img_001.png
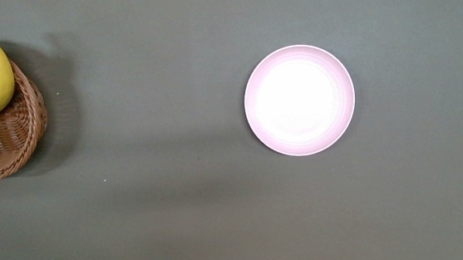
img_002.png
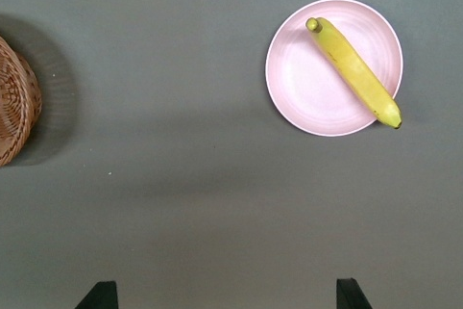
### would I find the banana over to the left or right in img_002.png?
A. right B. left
A

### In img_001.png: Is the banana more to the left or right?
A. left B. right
A

